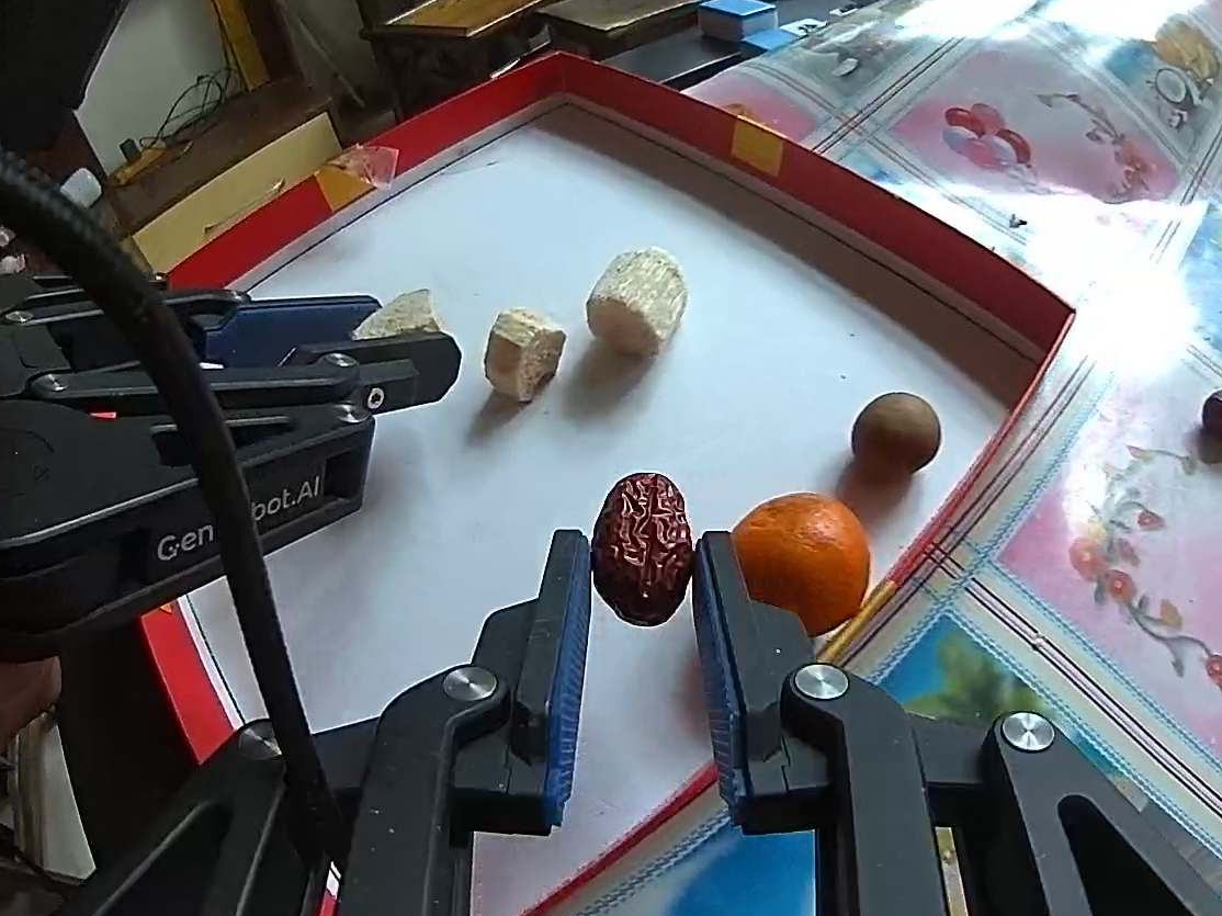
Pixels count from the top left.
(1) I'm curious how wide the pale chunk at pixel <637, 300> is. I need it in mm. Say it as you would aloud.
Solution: twenty-seven millimetres
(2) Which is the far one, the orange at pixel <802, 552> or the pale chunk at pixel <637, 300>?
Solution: the pale chunk
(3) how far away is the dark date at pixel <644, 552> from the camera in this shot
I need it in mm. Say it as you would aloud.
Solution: one hundred twenty millimetres
